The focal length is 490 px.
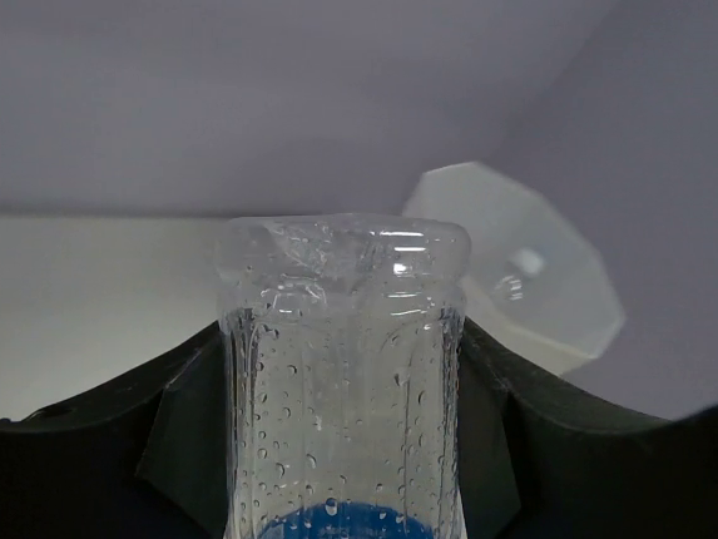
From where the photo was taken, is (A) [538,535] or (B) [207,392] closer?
(A) [538,535]

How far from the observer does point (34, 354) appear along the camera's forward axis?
462mm

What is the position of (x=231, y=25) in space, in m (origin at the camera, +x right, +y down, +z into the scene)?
(-0.125, -0.238, 0.475)

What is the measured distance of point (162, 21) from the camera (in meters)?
0.45

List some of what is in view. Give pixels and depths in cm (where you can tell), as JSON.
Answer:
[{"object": "wet bottle", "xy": [343, 372]}, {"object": "bin", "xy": [525, 272], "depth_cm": 51.5}]

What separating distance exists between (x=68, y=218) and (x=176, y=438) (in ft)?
1.91

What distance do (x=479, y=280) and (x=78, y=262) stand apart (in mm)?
445

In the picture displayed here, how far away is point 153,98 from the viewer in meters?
0.51

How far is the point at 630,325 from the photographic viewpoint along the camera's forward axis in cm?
64.7

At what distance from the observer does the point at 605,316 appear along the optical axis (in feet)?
1.45

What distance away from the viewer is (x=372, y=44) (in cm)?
55.5

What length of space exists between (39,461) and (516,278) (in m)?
0.51

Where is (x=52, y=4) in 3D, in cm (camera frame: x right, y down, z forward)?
(-25.3, -21.9, 40.2)

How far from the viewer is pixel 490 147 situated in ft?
2.63

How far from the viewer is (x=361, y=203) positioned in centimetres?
79.6

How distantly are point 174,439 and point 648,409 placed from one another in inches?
27.69

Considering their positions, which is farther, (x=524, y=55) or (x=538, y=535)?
(x=524, y=55)

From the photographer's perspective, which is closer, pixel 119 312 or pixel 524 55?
pixel 119 312
